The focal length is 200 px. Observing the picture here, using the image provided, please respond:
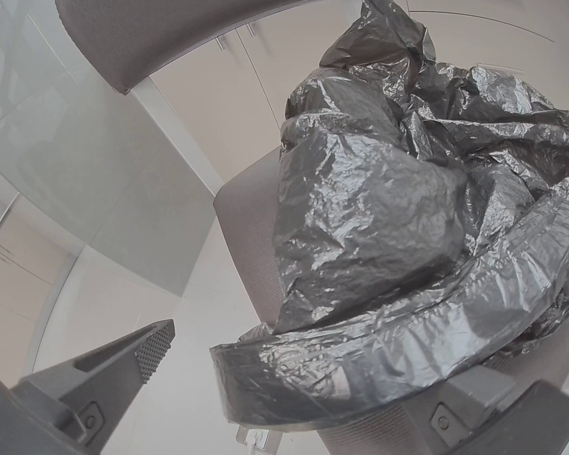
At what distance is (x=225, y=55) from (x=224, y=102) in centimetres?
14.0

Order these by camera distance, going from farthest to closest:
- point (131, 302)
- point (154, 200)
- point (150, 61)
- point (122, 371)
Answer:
1. point (131, 302)
2. point (154, 200)
3. point (150, 61)
4. point (122, 371)

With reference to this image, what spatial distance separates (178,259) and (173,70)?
2.119ft

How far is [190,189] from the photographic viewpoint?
29.73 inches

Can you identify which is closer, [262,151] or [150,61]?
[150,61]

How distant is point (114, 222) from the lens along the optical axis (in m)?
0.457

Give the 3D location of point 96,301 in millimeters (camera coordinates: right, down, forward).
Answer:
(-1143, 465, 857)

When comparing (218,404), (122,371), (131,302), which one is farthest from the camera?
(131,302)

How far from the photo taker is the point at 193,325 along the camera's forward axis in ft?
2.040

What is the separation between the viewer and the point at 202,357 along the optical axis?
0.543 metres

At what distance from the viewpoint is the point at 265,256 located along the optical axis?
0.591 feet

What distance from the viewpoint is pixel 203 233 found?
0.832 m

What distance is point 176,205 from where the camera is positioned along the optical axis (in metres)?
0.688

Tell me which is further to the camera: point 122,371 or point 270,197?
point 270,197

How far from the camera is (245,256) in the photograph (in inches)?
7.63

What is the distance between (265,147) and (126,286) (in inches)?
39.09

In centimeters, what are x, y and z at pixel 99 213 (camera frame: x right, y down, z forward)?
(-50.6, -3.9, 41.0)

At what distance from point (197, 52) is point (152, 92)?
347 mm

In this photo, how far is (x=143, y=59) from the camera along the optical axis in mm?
132

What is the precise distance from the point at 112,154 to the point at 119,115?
0.422ft

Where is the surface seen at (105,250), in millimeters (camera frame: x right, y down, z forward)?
(-500, 65, 428)

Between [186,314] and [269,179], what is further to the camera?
[186,314]

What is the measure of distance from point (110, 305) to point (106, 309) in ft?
0.152
